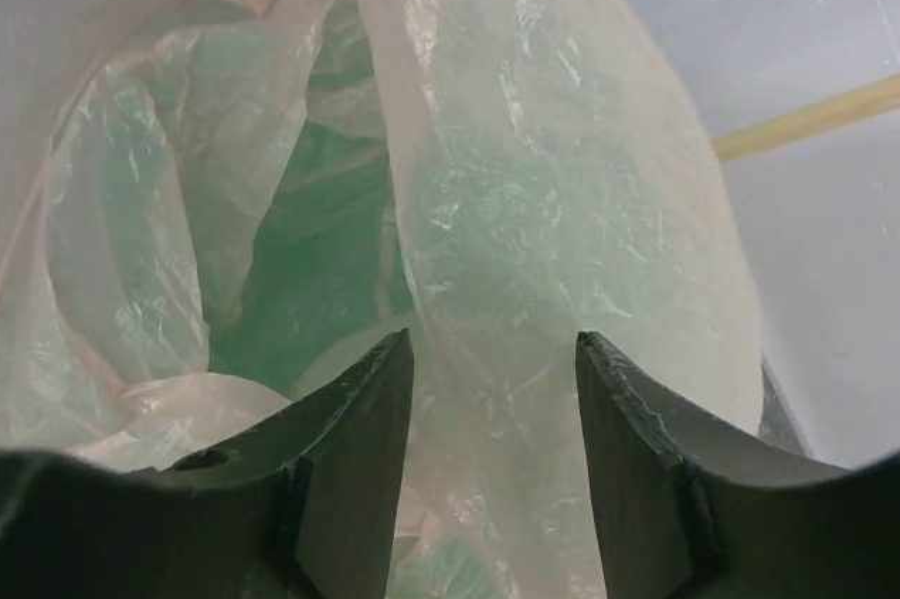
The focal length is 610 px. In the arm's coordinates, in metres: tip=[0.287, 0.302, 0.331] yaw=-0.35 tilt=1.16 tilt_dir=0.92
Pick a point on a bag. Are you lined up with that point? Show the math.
Bag: at (526, 217)
Where the gripper would land, going straight down: (493, 344)
Error right in the picture ≈ 0.000 m
Error up in the picture ≈ 0.028 m
Picture right, in the arm's axes = (cos(yaw), sin(yaw)) = (cos(-0.35), sin(-0.35)) = (0.939, -0.343)
Picture up, in the arm's axes = (-sin(yaw), cos(yaw)) = (0.343, 0.939)
Move = error right · picture right + error up · picture up = 0.000 · (0.939, -0.343) + 0.028 · (0.343, 0.939) = (0.010, 0.026) m
Goal = tip + move = (0.287, 0.302) + (0.010, 0.026) = (0.297, 0.328) m
Distance to move = √(0.010² + 0.026²) = 0.028 m
Lined up (within 0.02 m)? 0.028 ≥ 0.02, so no
